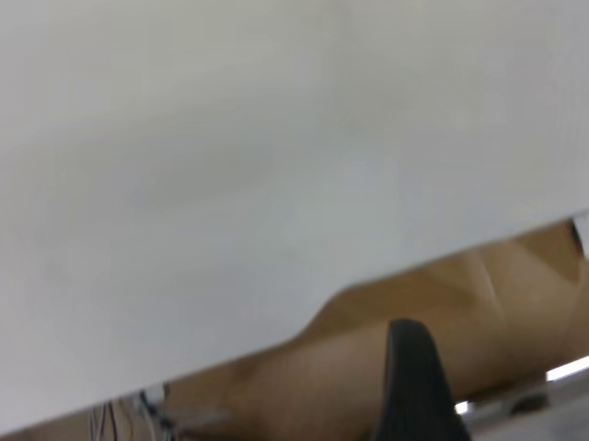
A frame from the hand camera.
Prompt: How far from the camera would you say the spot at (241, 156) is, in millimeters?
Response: 466mm

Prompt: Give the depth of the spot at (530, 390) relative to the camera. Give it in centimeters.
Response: 81.6cm

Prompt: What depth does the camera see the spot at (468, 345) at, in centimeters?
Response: 99.4cm

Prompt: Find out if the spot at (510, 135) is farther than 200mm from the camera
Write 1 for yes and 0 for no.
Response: 1

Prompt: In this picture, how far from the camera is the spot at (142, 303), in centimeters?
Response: 44.2cm

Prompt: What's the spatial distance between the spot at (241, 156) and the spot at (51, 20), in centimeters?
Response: 19.0cm

